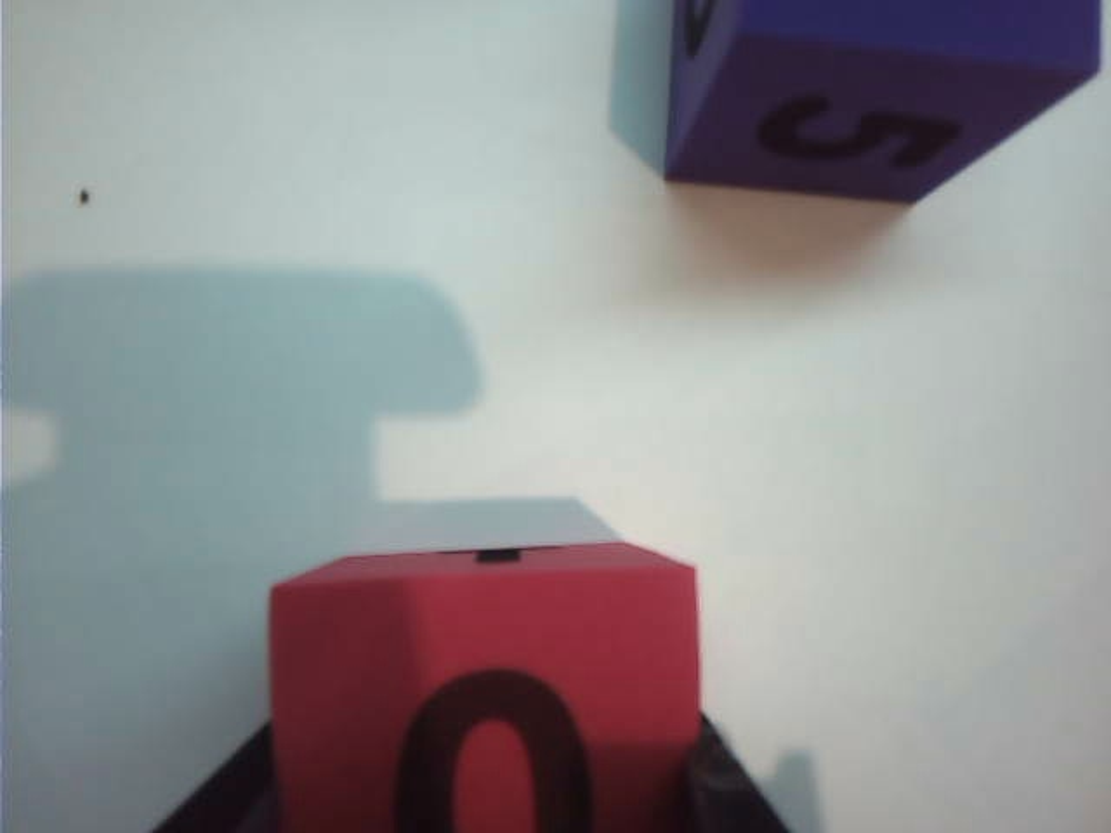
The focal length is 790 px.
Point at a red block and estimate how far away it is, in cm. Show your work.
Position in the image: (507, 689)
Endpoints: (273, 688), (696, 688)
Apparent size = 696 - 273 = 423 px
Actual size ~ 4.9 cm
Distance from the camera = focal length * actual size / apparent size = 790 * 4.9 / 423 = 9.2 cm
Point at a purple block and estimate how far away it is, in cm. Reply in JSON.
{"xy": [823, 96], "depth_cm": 11.6}
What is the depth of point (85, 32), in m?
0.145
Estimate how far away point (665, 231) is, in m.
0.150
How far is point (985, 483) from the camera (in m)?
0.151
